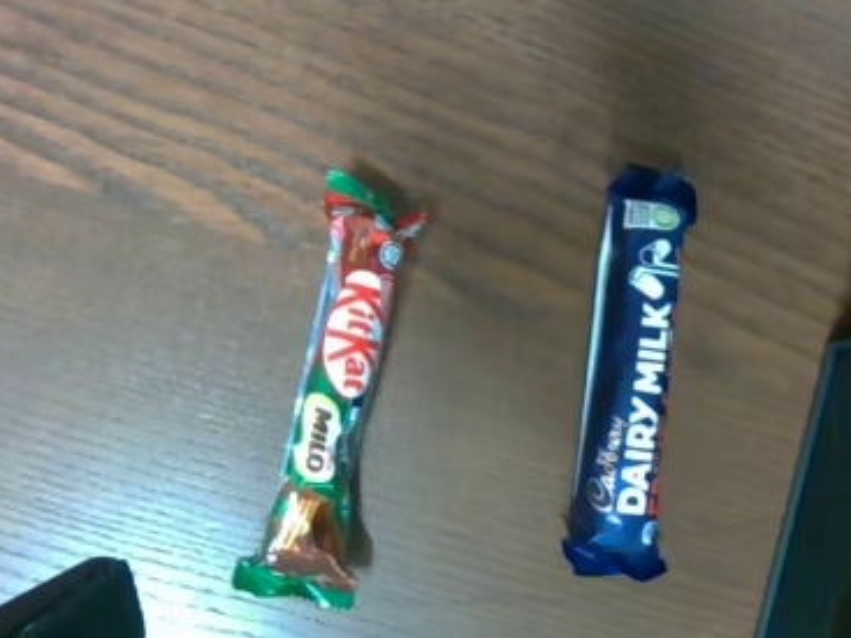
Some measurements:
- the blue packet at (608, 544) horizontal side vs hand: Right.
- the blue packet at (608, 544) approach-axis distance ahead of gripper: 12.9 cm.
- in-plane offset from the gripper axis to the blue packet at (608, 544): Right 4.5 cm / down 10.5 cm.
